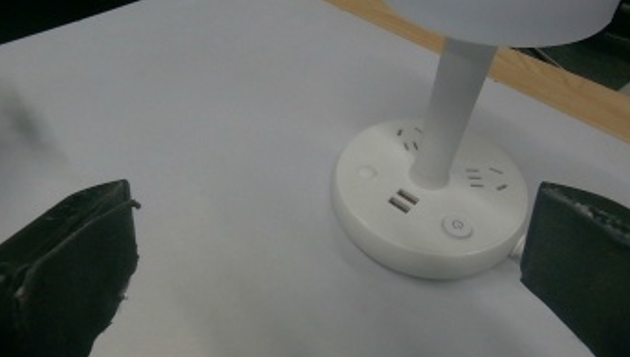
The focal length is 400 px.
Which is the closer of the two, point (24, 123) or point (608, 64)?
point (24, 123)

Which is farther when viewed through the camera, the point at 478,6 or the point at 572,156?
the point at 572,156

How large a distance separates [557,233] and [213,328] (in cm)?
18.2

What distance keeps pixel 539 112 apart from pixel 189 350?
0.321 metres

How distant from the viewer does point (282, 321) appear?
0.713 ft

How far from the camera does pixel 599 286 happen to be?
0.243 ft

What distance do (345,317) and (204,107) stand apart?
21.9cm

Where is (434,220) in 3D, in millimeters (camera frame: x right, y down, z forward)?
(67, 24, 228)

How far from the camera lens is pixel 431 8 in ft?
0.485

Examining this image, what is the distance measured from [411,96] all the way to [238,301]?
232 millimetres

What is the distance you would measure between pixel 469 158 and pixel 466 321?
10.0 centimetres

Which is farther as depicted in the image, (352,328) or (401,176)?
(401,176)

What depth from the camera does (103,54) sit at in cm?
40.5

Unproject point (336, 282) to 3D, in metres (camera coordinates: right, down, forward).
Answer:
(0.012, 0.061, 0.233)

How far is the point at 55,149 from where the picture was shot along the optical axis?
30.6cm

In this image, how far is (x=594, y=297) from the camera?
0.075m

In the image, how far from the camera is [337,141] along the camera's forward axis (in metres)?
0.315

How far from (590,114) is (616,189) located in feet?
0.385

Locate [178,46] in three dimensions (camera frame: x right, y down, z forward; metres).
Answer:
(-0.147, -0.142, 0.415)

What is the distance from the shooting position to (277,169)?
295mm

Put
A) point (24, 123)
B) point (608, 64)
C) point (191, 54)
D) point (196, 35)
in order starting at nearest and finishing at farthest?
point (24, 123) < point (191, 54) < point (196, 35) < point (608, 64)

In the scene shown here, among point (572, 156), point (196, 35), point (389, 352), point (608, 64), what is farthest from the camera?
point (608, 64)

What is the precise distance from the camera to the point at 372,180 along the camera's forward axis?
0.816 feet
